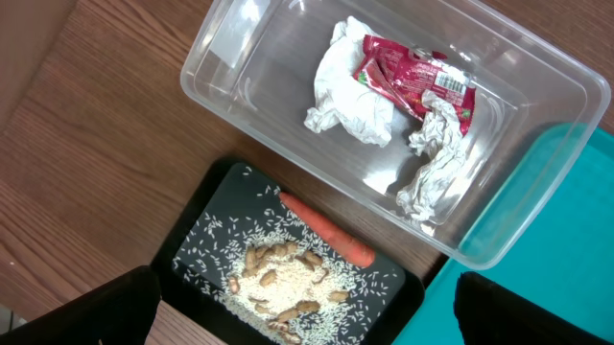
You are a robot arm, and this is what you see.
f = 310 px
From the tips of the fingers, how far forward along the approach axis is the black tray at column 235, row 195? around 0.253 meters
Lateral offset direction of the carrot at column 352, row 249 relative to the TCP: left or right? right
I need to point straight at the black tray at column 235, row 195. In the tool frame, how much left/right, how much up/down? left 0.087 meters, then down 0.115 meters
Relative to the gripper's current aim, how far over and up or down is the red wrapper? right 0.091 meters, then up 0.027 meters
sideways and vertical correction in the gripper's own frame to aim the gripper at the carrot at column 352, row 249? right 0.049 meters, then down 0.154 meters
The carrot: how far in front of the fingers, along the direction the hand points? around 0.201 meters
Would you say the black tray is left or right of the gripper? left
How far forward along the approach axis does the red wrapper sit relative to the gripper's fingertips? around 0.251 meters
